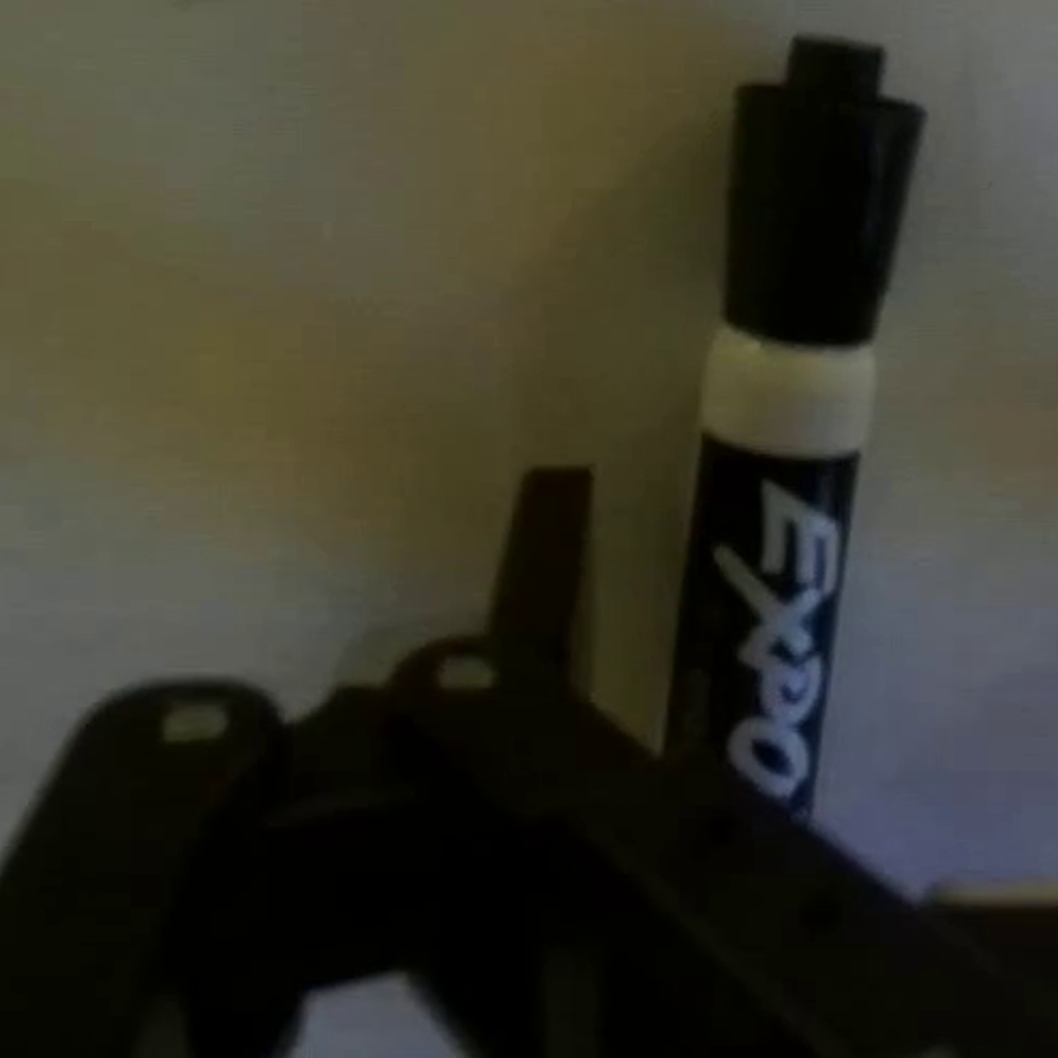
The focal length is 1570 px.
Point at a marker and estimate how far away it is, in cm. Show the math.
Position in the image: (787, 405)
Endpoints: (704, 409), (867, 435)
Apparent span = √((867 - 704)² + (435 - 409)²) = 165 px
True span ≈ 1.6 cm
Distance = focal length × true span / apparent span = 1570 × 1.6 / 165 = 15.2 cm
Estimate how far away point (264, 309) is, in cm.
16.1
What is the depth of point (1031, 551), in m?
0.173
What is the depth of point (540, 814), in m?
0.095
